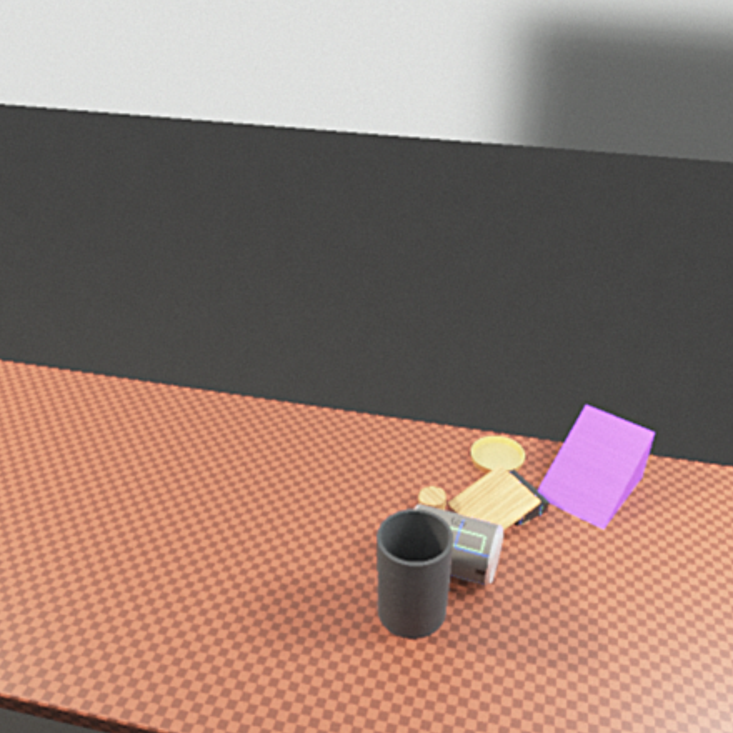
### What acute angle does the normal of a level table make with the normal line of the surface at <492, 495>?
~20°.

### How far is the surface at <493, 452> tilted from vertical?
~89°.

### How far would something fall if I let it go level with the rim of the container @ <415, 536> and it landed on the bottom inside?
~12 cm.

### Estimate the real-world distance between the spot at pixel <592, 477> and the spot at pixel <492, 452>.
~15 cm.

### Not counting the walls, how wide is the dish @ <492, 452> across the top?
~7 cm.

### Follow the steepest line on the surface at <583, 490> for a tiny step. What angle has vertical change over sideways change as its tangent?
~32°.

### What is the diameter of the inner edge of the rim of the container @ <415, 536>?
~7 cm.

